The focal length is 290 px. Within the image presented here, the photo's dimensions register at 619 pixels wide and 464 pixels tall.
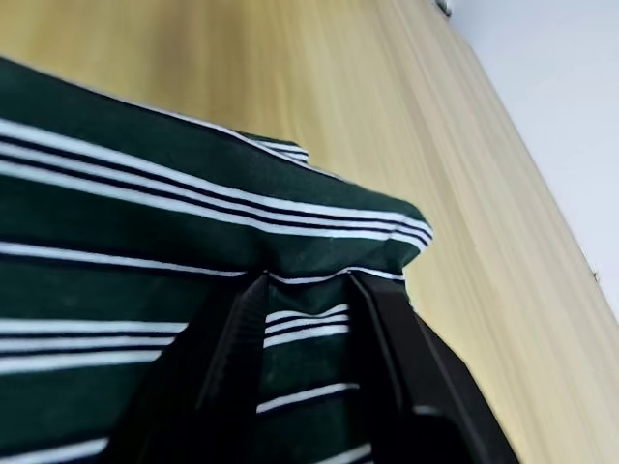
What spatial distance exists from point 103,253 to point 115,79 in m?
0.073

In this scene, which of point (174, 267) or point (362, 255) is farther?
point (362, 255)

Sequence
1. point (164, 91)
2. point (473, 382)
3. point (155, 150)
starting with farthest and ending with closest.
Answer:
point (164, 91) > point (155, 150) > point (473, 382)

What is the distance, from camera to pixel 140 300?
0.078m

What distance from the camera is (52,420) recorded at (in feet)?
0.219

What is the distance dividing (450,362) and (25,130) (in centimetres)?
11.8

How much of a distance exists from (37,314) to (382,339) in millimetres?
80

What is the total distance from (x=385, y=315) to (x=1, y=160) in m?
0.103

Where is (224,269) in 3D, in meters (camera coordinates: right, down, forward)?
(-0.026, 0.006, 0.089)

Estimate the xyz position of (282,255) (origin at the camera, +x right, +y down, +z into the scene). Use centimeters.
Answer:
(-0.9, 0.2, 9.9)

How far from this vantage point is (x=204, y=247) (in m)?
0.086

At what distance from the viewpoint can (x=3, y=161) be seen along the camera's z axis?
7.2 cm

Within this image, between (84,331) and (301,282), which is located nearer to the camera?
(84,331)

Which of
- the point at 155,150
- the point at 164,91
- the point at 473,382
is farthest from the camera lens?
the point at 164,91

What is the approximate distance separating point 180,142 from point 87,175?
0.026m

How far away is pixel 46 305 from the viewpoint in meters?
0.068

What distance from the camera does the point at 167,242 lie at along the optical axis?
80 mm

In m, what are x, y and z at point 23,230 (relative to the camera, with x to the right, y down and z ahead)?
(-0.068, -0.005, 0.069)

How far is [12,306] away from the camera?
0.227 feet

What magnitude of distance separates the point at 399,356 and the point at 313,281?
0.044 metres

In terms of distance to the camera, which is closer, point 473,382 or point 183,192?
point 473,382

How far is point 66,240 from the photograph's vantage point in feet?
0.238

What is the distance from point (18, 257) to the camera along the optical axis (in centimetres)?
7.0
